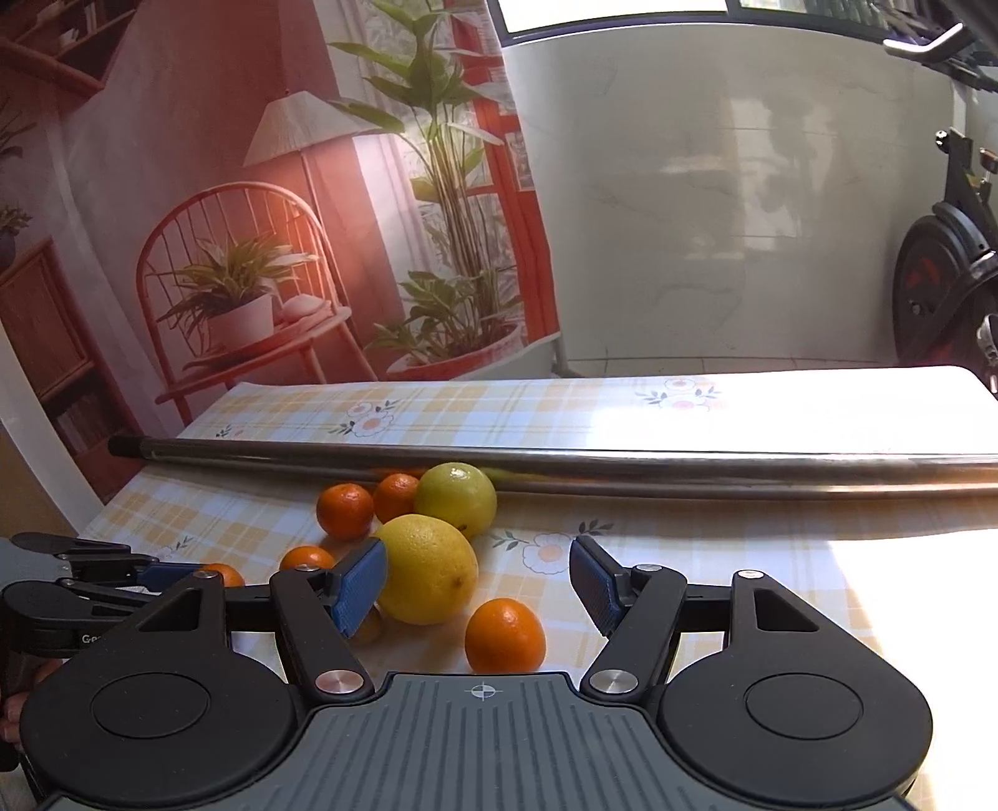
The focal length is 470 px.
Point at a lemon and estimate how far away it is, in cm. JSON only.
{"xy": [431, 581], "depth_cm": 20.1}
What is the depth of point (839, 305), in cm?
100.3
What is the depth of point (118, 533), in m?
0.36
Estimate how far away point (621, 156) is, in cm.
101.1
